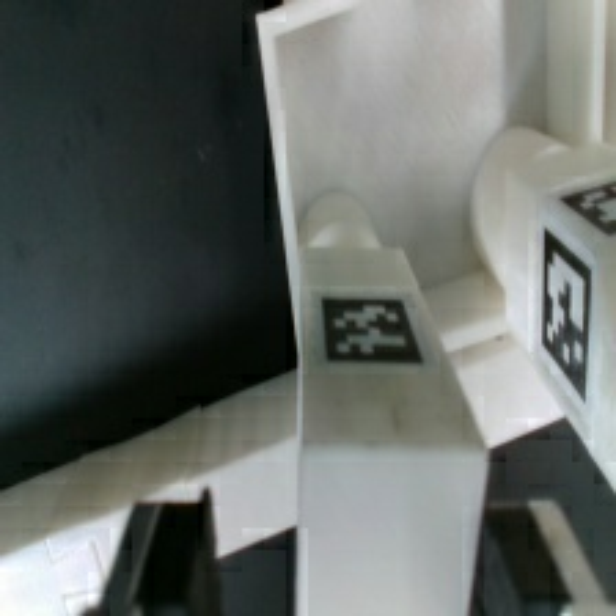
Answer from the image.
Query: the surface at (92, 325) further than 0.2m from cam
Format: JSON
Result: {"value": false}
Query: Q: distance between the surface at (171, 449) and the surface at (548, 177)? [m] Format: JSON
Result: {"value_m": 0.140}
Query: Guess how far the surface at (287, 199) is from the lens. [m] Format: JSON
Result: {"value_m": 0.141}
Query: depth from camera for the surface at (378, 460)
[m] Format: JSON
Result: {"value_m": 0.074}
